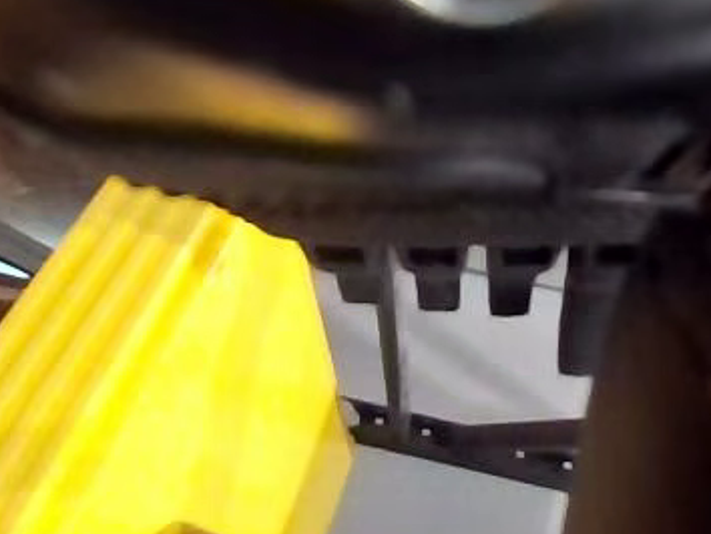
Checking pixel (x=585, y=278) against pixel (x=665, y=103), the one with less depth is pixel (x=665, y=103).
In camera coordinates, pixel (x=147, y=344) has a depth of 24 cm.
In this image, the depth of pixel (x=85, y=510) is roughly 22 cm.
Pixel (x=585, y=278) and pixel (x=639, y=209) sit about 4 cm from each other.
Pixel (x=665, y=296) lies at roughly 6 cm from the camera.
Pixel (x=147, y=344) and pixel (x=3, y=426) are 5 cm apart.
